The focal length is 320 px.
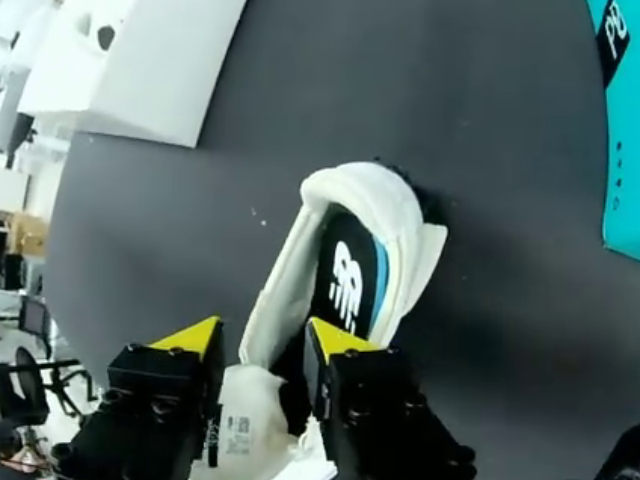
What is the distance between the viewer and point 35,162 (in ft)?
7.68

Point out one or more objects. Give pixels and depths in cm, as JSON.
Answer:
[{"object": "white sneaker", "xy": [367, 255], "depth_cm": 16.2}, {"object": "black mat", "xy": [415, 47], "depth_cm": 23.9}]

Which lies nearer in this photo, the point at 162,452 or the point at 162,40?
the point at 162,452

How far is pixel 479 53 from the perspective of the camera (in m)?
0.22

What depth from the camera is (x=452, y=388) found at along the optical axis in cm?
21.7

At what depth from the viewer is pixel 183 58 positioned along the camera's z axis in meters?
0.26

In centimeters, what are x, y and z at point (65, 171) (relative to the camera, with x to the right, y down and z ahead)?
(-49.4, -12.5, 47.1)

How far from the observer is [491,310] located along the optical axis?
212 mm

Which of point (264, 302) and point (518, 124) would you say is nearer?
point (264, 302)

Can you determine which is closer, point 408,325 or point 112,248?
point 408,325

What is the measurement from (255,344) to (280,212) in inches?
5.36

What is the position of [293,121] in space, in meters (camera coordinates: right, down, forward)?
(-0.023, -0.109, 0.282)

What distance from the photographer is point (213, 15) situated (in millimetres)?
277

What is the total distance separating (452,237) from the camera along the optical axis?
22.7 centimetres

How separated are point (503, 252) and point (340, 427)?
0.637ft

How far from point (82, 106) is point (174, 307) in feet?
0.76

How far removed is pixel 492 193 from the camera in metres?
0.22

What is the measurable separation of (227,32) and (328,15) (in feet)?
0.41
